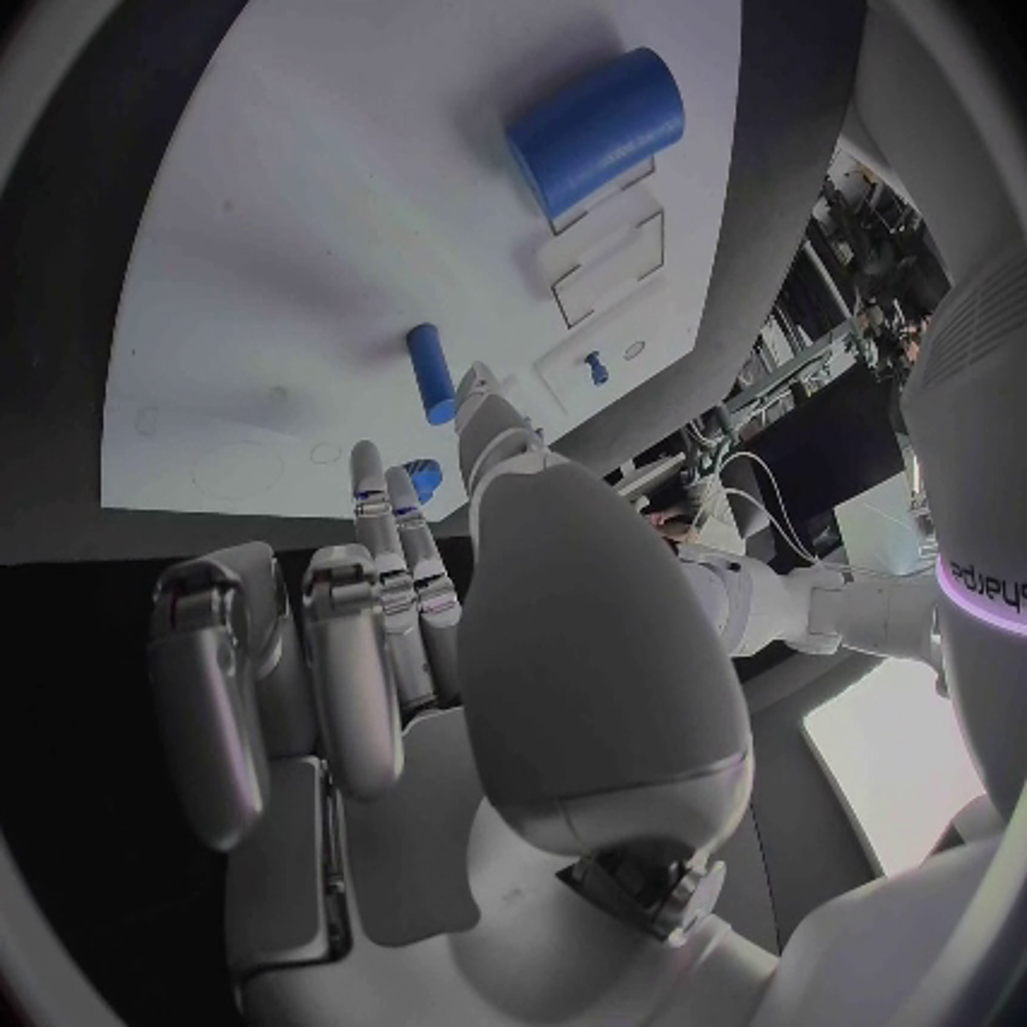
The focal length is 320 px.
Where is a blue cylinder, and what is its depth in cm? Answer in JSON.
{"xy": [434, 376], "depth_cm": 13.7}
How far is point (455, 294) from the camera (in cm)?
14.4
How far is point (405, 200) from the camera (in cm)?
9.6
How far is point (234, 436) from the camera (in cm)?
13.7
